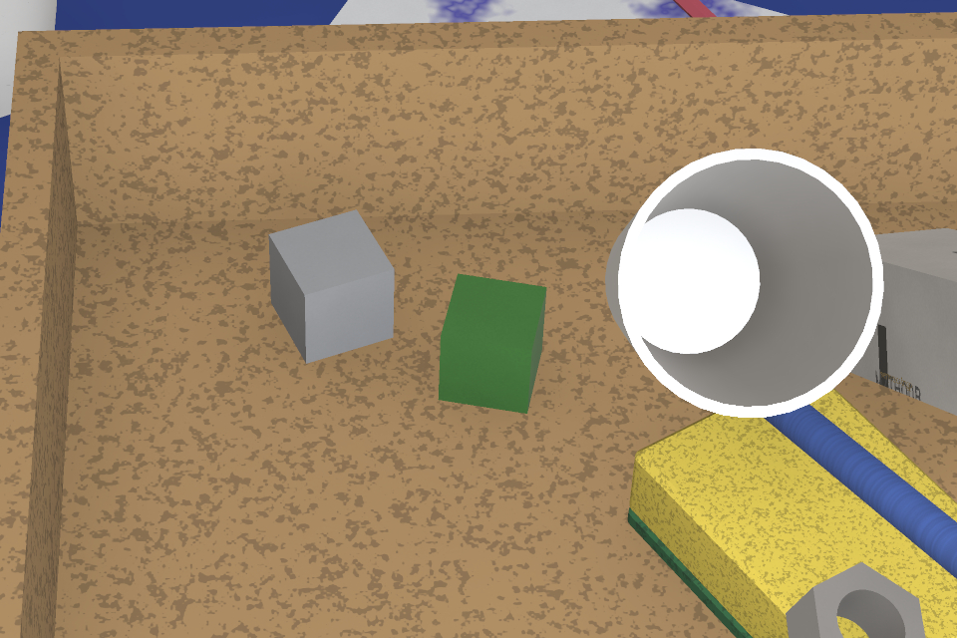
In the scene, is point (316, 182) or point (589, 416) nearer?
point (589, 416)

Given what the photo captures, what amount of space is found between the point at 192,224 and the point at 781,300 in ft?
0.697

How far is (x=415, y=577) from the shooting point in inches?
28.58

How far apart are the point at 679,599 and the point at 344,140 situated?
0.198 meters

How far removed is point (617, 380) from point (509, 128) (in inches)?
3.71

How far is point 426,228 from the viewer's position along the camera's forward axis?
2.740 ft

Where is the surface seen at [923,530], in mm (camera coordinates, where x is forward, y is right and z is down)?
(655, 119, 57)

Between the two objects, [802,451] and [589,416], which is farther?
[589,416]

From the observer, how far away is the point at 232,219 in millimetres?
834

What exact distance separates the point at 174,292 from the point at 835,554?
243mm

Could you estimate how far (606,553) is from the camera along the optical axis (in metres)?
0.735

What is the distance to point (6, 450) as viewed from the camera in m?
0.660

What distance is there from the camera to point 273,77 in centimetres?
79.3

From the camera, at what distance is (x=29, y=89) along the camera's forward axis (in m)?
0.768

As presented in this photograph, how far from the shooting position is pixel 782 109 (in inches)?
32.24

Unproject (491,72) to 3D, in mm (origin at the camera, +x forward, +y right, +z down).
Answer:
(798, 4, -80)
